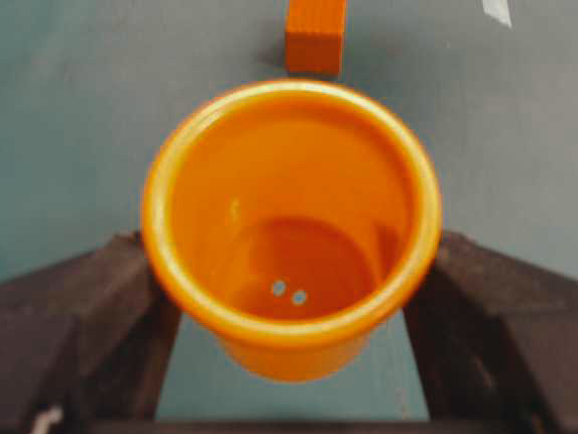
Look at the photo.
distance camera the cube at 315,29
I need it in inches. Round it. Number only.
=> 10
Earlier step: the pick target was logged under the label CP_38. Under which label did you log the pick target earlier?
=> CP_38
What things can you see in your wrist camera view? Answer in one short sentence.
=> I can see an orange cup, an orange block, a grey-green surface and dark gripper fingers.
How far away does the cup at 292,220 sit from the point where this was shot in inches? Round it. Number only.
=> 6
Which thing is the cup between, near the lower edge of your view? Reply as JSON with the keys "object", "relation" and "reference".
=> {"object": "cup", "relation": "between", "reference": "dark gripper fingers"}
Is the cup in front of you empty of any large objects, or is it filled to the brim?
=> Empty of large objects
